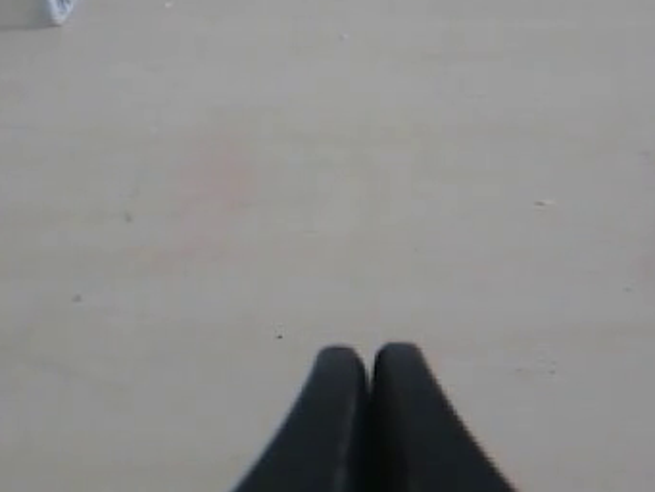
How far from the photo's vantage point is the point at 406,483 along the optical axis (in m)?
0.086

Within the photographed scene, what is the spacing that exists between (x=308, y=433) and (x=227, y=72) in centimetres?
44.5

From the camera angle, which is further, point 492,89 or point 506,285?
point 492,89

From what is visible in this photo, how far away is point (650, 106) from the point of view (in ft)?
1.541

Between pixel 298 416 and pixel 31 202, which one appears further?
pixel 31 202

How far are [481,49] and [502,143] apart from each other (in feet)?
0.311

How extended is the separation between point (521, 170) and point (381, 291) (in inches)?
4.05

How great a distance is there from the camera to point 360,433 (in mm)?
95

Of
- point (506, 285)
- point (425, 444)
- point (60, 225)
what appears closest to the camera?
point (425, 444)

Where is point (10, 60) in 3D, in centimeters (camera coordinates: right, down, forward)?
(-18.0, -10.6, 54.5)

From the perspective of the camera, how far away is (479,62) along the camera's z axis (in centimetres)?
51.2

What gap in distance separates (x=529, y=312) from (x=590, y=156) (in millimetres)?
110

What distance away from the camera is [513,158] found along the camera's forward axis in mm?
443

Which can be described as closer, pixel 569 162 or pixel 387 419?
pixel 387 419

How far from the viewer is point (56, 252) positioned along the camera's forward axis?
413mm

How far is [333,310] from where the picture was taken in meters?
0.376

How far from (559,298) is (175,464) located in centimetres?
15.7

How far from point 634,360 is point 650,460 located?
4.3 centimetres

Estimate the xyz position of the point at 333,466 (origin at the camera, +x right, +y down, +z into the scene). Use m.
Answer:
(0.001, 0.020, 0.089)

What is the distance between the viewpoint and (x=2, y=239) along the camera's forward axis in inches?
16.61

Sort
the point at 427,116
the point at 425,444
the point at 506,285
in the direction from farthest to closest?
the point at 427,116
the point at 506,285
the point at 425,444

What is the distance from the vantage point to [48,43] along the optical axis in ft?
1.832

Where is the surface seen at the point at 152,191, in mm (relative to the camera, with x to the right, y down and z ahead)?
(-80, -26, 441)
